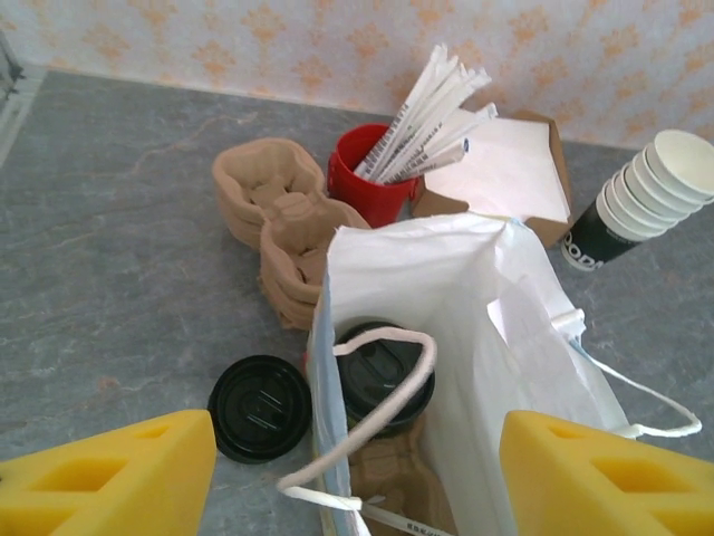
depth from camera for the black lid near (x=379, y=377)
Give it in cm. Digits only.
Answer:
34.2
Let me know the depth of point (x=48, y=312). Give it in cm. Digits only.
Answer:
44.4
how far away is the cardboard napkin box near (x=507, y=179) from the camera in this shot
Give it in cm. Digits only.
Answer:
60.7
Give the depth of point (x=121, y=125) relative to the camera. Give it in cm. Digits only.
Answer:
58.0
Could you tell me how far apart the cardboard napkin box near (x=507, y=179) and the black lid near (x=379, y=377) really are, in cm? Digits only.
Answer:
38.9
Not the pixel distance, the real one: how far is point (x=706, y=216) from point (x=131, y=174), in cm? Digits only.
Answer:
88.3
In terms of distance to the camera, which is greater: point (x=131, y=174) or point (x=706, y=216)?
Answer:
point (x=706, y=216)
